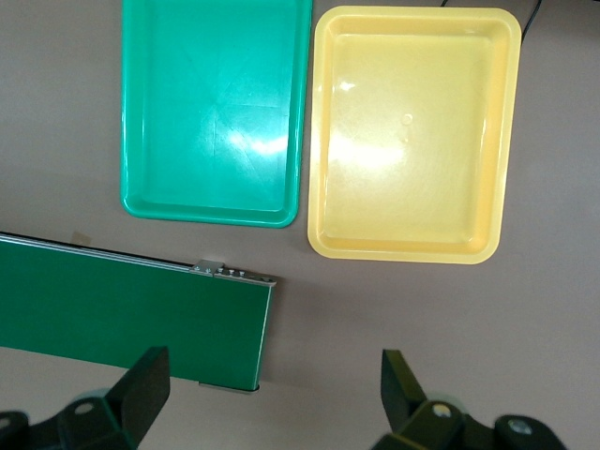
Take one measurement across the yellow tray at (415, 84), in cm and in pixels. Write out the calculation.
Real span: about 26.1 cm
Edges: (312, 129), (509, 137)
Span in pixels = sqrt((509 - 312)^2 + (137 - 129)^2) = 197 px
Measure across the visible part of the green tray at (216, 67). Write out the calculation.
Real span: about 24.9 cm
Edges: (122, 111), (302, 114)
Span in pixels = sqrt((302 - 122)^2 + (114 - 111)^2) = 180 px
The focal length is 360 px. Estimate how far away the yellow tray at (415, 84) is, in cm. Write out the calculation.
Depth = focal length * real span / span in pixels = 360 * 26.1 / 197 = 47.7 cm
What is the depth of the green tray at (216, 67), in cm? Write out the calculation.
Depth = focal length * real span / span in pixels = 360 * 24.9 / 180 = 49.8 cm
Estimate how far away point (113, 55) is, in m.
0.512
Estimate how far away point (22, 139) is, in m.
0.533
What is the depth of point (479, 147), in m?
0.507
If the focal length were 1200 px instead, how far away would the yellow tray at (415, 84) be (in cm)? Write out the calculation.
Depth = focal length * real span / span in pixels = 1200 * 26.1 / 197 = 159.0 cm
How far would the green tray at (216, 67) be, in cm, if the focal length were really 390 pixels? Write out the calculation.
Depth = focal length * real span / span in pixels = 390 * 24.9 / 180 = 54.0 cm
